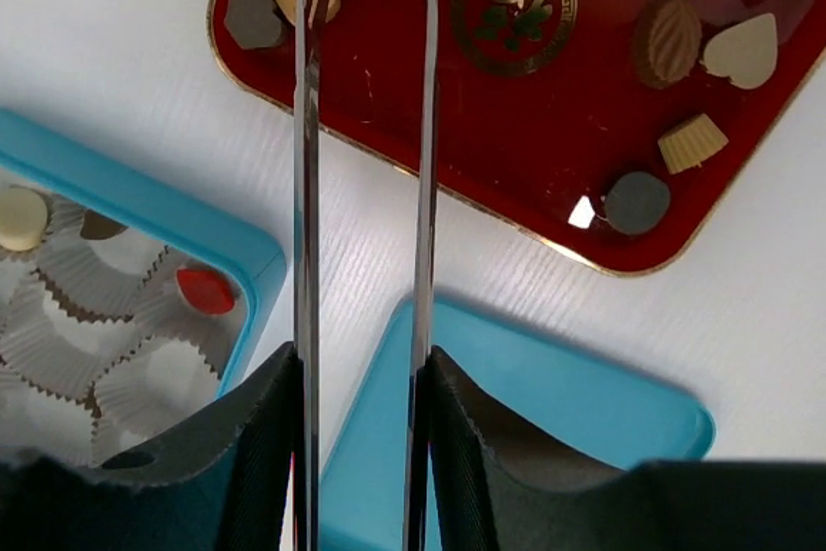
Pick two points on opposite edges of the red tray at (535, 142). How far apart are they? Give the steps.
Actual span ≈ 14.3 cm
Edges: (441, 108), (783, 108)
Span in pixels = 783 - 441 = 342 px
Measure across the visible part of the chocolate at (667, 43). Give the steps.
Actual span ≈ 2.6 cm
Edges: (634, 37), (698, 50)
Span in pixels = √((698 - 634)² + (50 - 37)²) = 65 px
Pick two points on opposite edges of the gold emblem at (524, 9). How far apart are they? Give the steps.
Actual span ≈ 5.4 cm
Edges: (451, 9), (577, 9)
Span in pixels = 577 - 451 = 126 px
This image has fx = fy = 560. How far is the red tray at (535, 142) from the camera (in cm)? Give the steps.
Depth = focal length · actual span / span in pixels = 560 · 14.3 / 342 = 23.4 cm
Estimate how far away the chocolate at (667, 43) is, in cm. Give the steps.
Depth = focal length · actual span / span in pixels = 560 · 2.6 / 65 = 22.4 cm
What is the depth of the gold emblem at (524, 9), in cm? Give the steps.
Depth = focal length · actual span / span in pixels = 560 · 5.4 / 126 = 24.0 cm
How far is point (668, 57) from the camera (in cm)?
23.1
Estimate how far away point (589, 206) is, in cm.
26.7
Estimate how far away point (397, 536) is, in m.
0.343
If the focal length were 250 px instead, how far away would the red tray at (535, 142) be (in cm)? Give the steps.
Depth = focal length · actual span / span in pixels = 250 · 14.3 / 342 = 10.5 cm
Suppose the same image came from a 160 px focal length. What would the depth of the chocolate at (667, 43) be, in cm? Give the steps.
Depth = focal length · actual span / span in pixels = 160 · 2.6 / 65 = 6.4 cm
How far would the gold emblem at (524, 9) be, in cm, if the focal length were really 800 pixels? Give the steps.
Depth = focal length · actual span / span in pixels = 800 · 5.4 / 126 = 34.3 cm
